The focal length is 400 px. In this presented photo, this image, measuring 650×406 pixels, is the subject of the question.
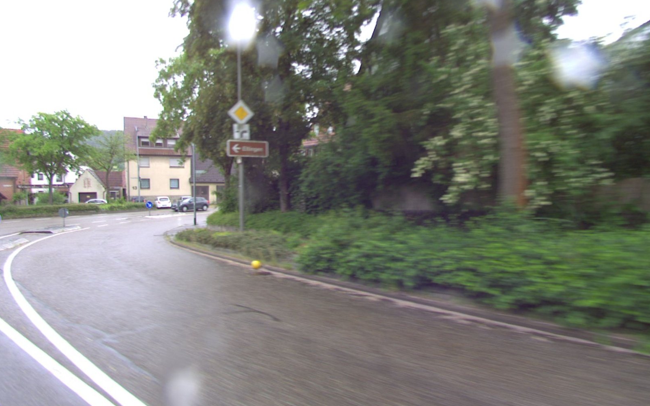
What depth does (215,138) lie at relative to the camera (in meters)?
15.7

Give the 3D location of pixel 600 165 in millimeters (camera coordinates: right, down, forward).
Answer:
(4723, -619, 7131)

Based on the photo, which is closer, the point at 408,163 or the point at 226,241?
the point at 408,163

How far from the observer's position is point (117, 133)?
139 feet

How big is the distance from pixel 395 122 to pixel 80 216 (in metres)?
37.6

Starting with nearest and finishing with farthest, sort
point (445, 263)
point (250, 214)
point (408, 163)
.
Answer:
1. point (445, 263)
2. point (408, 163)
3. point (250, 214)

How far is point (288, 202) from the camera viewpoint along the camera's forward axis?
16358 mm

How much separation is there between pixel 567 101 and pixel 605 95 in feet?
2.10

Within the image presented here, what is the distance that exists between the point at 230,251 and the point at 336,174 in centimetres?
371

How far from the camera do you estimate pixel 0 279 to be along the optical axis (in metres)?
8.36

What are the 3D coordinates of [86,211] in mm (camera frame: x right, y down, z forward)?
(-22895, 772, 37992)

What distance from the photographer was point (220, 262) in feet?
35.1

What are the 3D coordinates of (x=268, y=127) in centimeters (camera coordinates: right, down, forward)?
(-225, -293, 1607)

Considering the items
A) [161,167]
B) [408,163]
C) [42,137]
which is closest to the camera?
[408,163]

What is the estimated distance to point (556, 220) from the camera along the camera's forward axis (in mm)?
6182

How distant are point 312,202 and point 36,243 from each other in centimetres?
1151

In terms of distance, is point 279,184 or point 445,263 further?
point 279,184

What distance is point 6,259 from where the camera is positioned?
1137cm

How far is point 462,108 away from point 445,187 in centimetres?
215

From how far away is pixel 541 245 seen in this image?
214 inches

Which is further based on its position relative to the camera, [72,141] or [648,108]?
[72,141]

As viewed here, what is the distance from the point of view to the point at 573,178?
7098 millimetres

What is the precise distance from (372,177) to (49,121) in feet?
116
